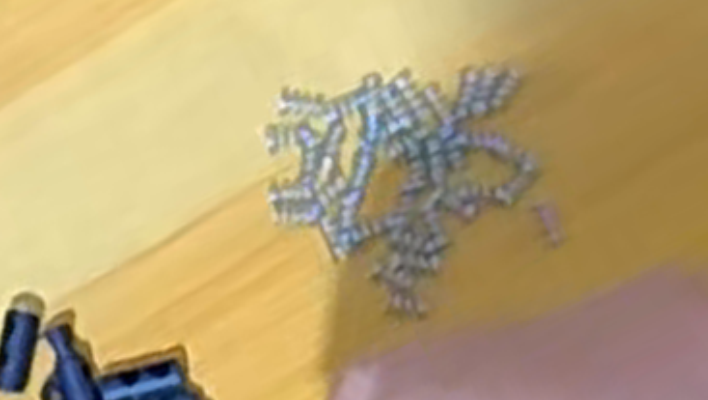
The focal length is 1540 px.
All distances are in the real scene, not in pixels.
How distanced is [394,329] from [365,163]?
0.04 m

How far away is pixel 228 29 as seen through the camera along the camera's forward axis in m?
0.36

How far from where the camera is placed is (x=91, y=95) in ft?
1.17

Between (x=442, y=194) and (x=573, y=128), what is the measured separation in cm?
3.4

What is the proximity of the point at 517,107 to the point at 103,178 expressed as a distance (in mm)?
98

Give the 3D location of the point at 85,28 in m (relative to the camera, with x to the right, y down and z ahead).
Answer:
(-0.063, -0.040, 0.357)

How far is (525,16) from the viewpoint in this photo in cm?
36.4

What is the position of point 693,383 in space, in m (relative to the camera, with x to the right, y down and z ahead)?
(0.049, 0.026, 0.227)

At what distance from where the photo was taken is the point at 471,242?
354mm

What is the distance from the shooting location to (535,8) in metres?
0.36

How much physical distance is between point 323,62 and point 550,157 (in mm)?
57

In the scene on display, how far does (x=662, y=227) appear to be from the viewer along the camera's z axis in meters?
0.36

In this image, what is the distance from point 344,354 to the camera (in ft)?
1.14

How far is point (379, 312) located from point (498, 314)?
0.088ft

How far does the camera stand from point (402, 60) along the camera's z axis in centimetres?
36.3

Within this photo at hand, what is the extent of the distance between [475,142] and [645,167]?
0.04m

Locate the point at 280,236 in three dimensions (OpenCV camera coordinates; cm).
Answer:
(-1.7, 0.8, 35.4)

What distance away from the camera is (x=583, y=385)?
22.8 centimetres
